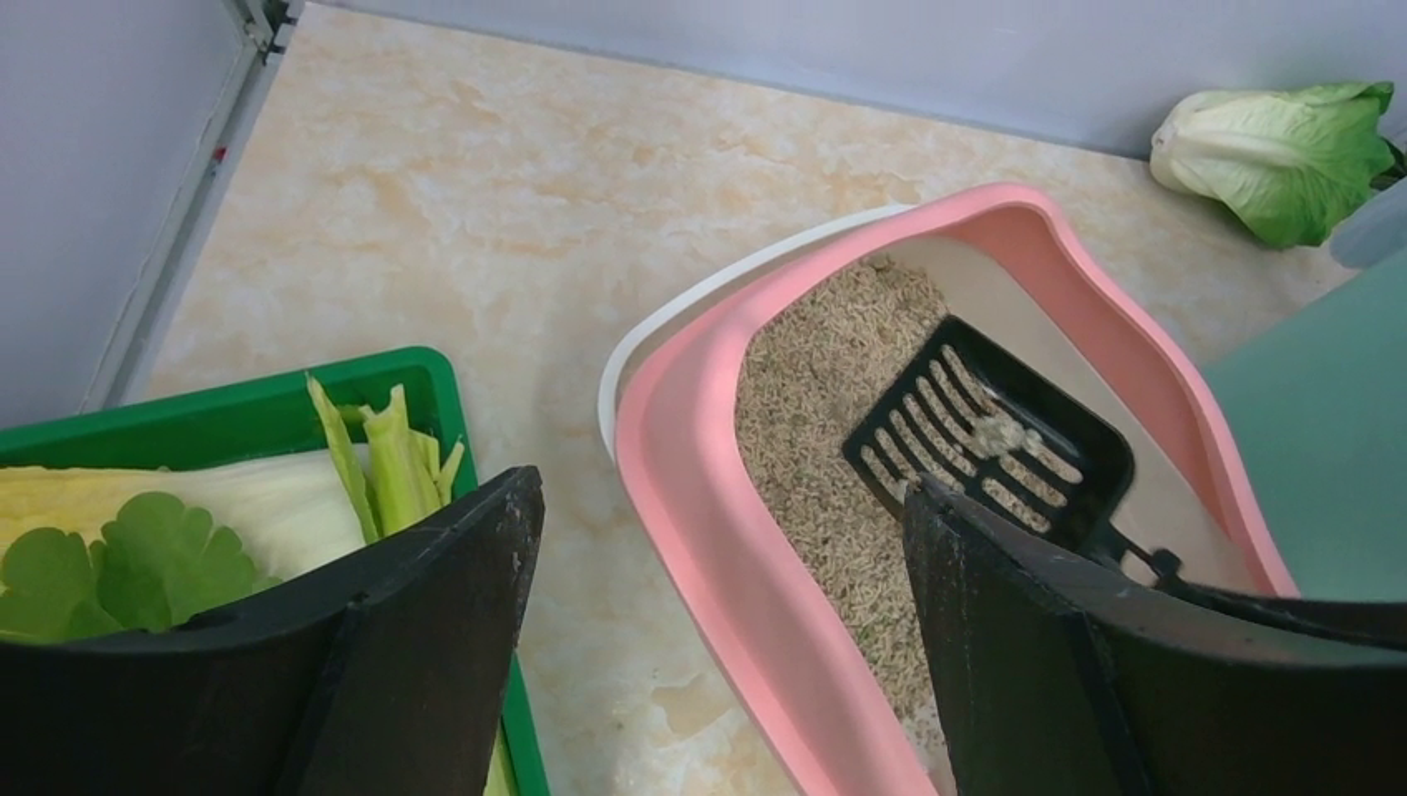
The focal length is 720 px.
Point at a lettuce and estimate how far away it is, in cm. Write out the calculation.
Position in the image: (1286, 141)
Opposite edges: (1269, 91), (1278, 248)
Apparent span = sqrt((1278 - 1269)^2 + (248 - 91)^2) = 157 px
Actual span ≈ 12.4 cm
Depth = focal length * actual span / apparent span = 720 * 12.4 / 157 = 56.9 cm
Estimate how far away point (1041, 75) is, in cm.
56.9
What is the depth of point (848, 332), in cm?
46.0
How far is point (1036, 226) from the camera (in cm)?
36.6
